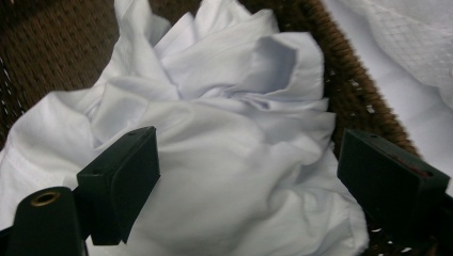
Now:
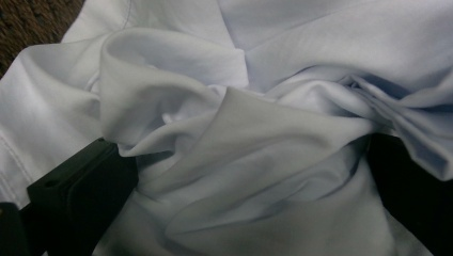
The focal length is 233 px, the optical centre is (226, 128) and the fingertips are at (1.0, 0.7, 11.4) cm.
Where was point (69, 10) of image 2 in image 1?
[91, 77]
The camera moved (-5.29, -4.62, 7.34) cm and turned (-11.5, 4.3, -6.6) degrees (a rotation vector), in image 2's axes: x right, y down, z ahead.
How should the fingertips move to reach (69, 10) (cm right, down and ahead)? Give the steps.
Same point in image 1: (91, 77)
Lens distortion: small
Corrected for the turn = (91, 77) rotated by (11.5, -4.3, 6.6) degrees = (65, 2)
Shift in y = 2 - 10 = -8 px, too small to triangulate
Depth by eye: about 13.7 cm
Right of the camera: about -9.3 cm
Down from the camera: about -7.1 cm
From the fingertips = (right, down, depth) - fingertips = (-9.3, -7.1, 13.7) - (1.0, 0.7, 11.4) = (-10.3, -7.8, 2.3) cm
Between the fingers? no
